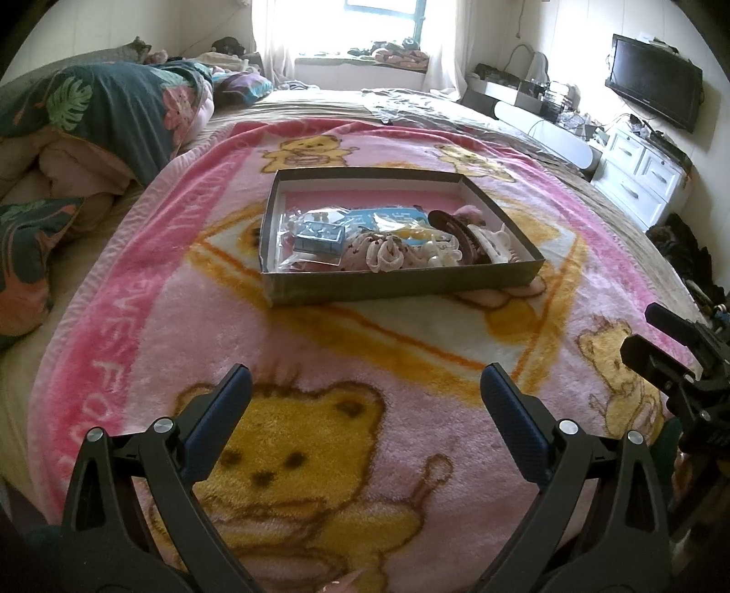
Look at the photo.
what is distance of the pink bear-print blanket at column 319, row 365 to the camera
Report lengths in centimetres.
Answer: Roughly 20.5 centimetres
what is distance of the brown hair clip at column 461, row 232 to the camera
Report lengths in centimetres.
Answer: Roughly 30.5 centimetres
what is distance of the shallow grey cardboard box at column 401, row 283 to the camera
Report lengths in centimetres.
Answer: Roughly 24.4 centimetres
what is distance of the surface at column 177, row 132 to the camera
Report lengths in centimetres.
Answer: Roughly 39.1 centimetres
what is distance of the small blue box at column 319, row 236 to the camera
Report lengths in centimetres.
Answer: Roughly 23.7 centimetres
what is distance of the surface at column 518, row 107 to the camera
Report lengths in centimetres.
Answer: Roughly 165.8 centimetres
